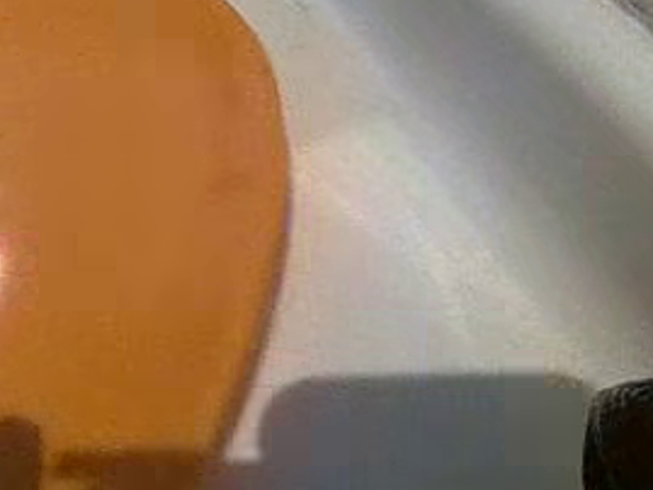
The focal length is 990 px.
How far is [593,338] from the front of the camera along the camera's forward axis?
136mm

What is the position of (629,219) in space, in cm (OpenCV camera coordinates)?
(3.8, -0.3, 13.1)

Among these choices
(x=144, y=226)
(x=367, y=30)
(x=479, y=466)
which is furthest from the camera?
(x=367, y=30)

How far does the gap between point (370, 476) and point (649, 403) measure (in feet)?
0.145

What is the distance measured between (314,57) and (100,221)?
0.058 metres

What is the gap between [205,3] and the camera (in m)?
0.185

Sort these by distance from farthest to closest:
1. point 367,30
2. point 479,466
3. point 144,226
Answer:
point 367,30
point 144,226
point 479,466

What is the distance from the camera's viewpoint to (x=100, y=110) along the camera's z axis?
0.556 ft

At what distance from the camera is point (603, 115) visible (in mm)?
134

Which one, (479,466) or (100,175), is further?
(100,175)

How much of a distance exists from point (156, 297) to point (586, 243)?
0.061m

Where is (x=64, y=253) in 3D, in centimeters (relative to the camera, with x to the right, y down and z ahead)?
(-4.2, 0.1, 15.2)

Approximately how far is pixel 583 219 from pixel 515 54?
0.088ft

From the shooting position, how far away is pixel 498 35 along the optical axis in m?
0.151

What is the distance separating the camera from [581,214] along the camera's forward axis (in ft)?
0.455

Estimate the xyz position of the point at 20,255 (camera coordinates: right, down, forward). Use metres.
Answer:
(-0.049, 0.002, 0.152)

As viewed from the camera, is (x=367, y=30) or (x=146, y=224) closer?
(x=146, y=224)

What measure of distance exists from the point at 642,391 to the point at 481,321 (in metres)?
0.047

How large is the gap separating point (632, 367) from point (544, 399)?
0.038ft

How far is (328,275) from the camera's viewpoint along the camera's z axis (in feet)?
0.499

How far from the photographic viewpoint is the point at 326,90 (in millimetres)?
182

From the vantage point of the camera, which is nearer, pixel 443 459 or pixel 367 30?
pixel 443 459

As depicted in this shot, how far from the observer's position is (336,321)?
14.6 cm
